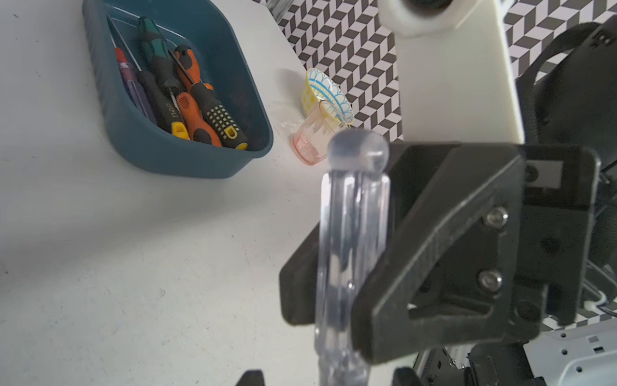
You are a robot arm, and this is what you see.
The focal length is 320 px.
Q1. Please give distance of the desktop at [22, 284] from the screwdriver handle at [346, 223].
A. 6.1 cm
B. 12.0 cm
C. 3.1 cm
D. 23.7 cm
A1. D

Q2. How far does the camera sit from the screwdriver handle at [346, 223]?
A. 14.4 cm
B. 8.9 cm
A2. B

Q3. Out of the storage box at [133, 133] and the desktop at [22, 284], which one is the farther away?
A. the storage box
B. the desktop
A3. A

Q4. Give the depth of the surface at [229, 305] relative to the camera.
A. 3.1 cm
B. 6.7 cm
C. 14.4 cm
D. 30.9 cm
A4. D

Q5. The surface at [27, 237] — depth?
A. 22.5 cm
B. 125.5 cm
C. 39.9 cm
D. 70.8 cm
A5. A

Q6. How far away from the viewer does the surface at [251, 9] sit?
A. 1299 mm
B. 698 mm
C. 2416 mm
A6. B

